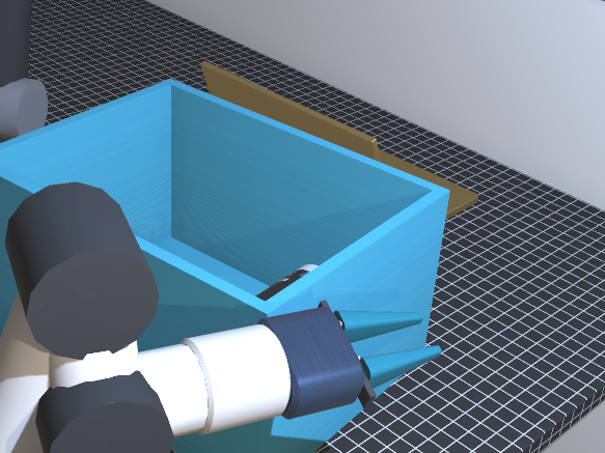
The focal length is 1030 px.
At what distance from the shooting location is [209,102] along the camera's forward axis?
1222 mm

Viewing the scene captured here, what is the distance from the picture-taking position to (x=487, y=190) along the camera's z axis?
1542mm

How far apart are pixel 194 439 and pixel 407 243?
28.4 centimetres

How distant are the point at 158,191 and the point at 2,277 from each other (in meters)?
0.266

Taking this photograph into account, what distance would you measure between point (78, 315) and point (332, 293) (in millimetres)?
326

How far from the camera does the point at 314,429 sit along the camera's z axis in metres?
1.016

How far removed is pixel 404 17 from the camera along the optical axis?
167.2 cm

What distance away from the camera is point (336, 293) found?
37.24 inches

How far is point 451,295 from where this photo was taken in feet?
4.238

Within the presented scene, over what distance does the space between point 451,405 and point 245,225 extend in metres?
0.341

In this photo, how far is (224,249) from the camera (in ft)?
4.281

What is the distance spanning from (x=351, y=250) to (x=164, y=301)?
17.8 cm

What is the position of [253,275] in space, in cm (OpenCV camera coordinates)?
(-6.1, 6.1, 128.9)

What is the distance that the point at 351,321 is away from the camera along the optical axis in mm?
824

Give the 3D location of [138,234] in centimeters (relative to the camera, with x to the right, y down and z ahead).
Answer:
(-20.7, 1.1, 130.7)

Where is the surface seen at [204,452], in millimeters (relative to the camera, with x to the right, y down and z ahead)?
(-94, 218, 991)

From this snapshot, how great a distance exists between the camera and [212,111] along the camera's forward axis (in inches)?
48.21

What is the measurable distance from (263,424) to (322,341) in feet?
0.550
